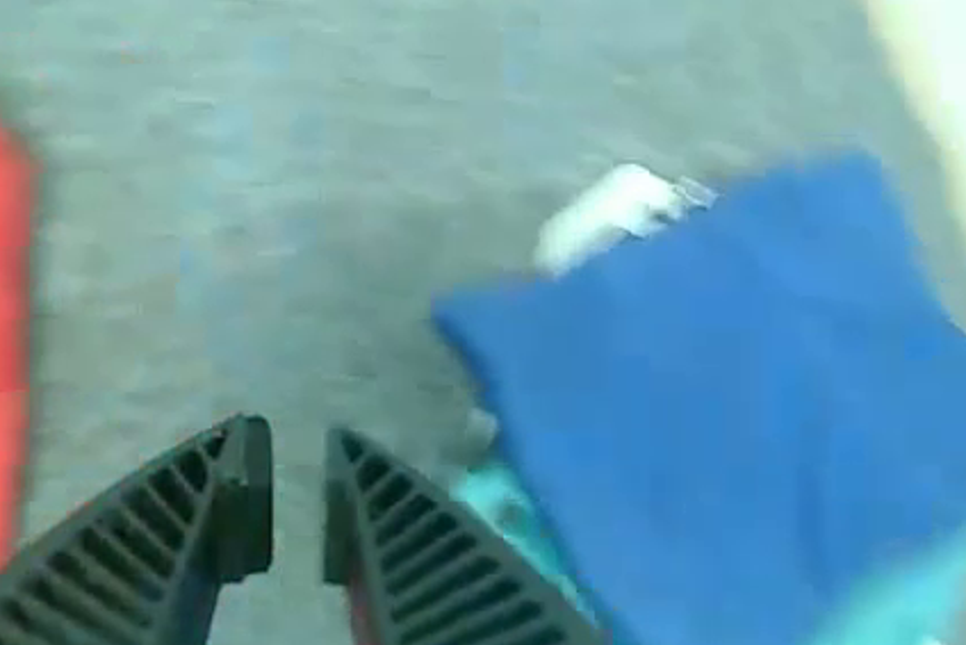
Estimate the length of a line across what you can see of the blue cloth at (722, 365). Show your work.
Physical size ≈ 12.2 cm
Opposite edges: (643, 241), (859, 579)
Size in pixels = √((859 − 643)² + (579 − 241)²) = 401 px
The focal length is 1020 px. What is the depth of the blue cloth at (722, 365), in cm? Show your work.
Distance from the camera = focal length × physical size / size in pixels = 1020 × 12.2 / 401 = 31.0 cm
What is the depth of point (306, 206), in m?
0.37
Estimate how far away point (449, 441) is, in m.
0.36
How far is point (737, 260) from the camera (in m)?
0.35
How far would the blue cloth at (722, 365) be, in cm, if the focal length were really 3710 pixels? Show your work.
Distance from the camera = focal length × physical size / size in pixels = 3710 × 12.2 / 401 = 112.9 cm
